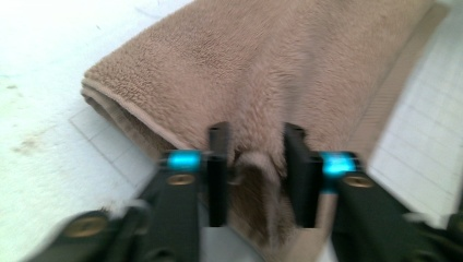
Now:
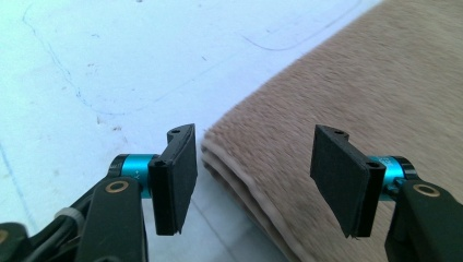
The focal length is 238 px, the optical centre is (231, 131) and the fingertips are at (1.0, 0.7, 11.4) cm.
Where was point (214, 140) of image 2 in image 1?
[91, 77]
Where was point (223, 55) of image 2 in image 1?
[116, 24]
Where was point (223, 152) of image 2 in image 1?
[98, 84]
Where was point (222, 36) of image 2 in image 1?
[117, 9]
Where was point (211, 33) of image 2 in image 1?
[107, 7]
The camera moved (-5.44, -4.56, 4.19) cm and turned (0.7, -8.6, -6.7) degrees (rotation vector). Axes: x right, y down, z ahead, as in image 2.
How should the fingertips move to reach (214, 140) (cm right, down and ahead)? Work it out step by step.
Match in image 1: (91, 77)
Lens distortion: small
Corrected for the turn = (91, 77) rotated by (-0.7, 8.6, 6.7) degrees = (142, 71)
Disparity in x = 142 - 214 = -72 px
Pixels from centre = 142 - 231 = -89 px
Depth = (focal length * move right - pixels from centre * move ahead) / disparity = (238 * (-5.44) - (-89) * 4.19) / (-72) = (-1294.72 - (-372.91)) / (-72) = -921.81 / (-72) = 12.8 cm
Right of the camera = (x - centre x) * depth / focal length = (214 - 231) * 12.8 / 238 = -0.9 cm
Down from the camera = (y - centre y) * depth / focal length = (140 - 131) * 12.8 / 238 = 0.5 cm
From the fingertips = (right, down, depth) - fingertips = (-0.9, 0.5, 12.8) - (1.0, 0.7, 11.4) = (-1.9, -0.2, 1.4) cm
Between the fingers? maybe
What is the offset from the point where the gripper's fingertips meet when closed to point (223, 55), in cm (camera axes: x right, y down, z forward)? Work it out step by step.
Match in image 1: (116, 24)
Lens distortion: small
Corrected for the turn = (116, 24) rotated by (-0.7, 8.6, 6.7) degrees = (170, 23)
Disparity in x = 170 - 223 = -53 px
Pixels from centre = 170 - 231 = -61 px
Depth = (focal length * move right - pixels from centre * move ahead) / disparity = (238 * (-5.44) - (-61) * 4.19) / (-53) = (-1294.72 - (-255.59)) / (-53) = -1039.13 / (-53) = 19.6 cm
Right of the camera = (x - centre x) * depth / focal length = (223 - 231) * 19.6 / 238 = -0.7 cm
Down from the camera = (y - centre y) * depth / focal length = (55 - 131) * 19.6 / 238 = -6.3 cm
From the fingertips = (right, down, depth) - fingertips = (-0.7, -6.3, 19.6) - (1.0, 0.7, 11.4) = (-1.7, -7.0, 8.2) cm
Between the fingers? no
